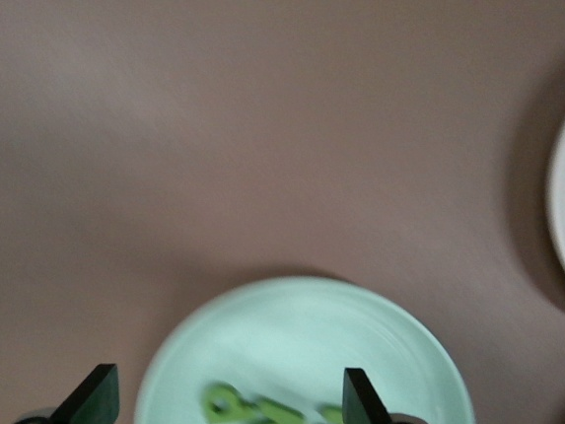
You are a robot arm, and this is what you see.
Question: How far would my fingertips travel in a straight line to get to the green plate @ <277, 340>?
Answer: The separation between the fingertips and the green plate @ <277, 340> measures 73mm.

